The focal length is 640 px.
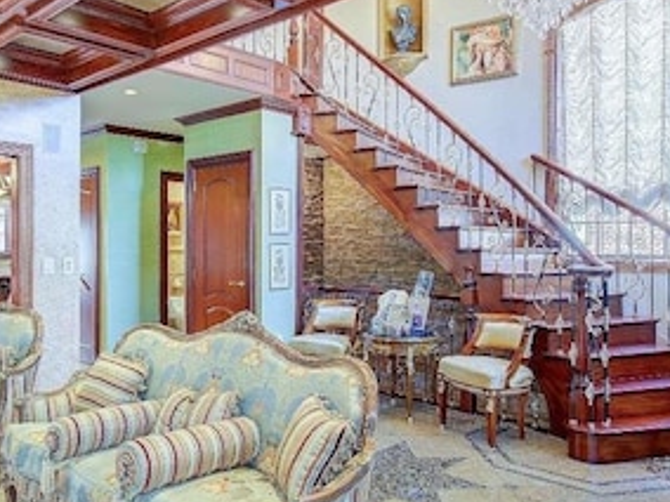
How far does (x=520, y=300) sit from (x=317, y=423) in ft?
11.3

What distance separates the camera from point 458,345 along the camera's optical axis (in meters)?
6.03

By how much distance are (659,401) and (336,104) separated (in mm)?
3839

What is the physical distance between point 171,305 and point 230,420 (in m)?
5.65

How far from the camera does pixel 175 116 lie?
6.74 meters

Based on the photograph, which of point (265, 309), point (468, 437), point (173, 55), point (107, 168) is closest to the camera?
point (173, 55)

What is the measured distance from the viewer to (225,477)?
97.2 inches

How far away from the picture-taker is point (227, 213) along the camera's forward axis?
21.4ft

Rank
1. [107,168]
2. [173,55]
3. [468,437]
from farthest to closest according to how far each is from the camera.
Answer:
[107,168] > [468,437] > [173,55]

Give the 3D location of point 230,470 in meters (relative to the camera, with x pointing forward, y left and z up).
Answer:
(2.54, 0.42, -0.86)

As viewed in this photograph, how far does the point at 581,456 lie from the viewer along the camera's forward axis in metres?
4.46

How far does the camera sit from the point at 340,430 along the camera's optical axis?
2.17 metres

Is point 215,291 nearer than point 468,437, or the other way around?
point 468,437

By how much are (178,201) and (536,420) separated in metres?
5.11

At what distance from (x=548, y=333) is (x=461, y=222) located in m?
1.53

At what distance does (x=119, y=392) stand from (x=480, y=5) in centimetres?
596

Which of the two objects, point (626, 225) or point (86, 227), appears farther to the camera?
point (86, 227)

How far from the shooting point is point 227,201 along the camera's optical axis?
256 inches

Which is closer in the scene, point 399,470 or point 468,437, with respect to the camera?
point 399,470

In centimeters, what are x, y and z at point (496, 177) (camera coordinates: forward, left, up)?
(695, -170, 79)

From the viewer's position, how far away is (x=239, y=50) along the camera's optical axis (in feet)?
18.3

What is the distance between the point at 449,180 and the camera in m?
6.66

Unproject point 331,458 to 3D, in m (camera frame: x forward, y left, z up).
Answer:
(2.15, 0.02, -0.69)
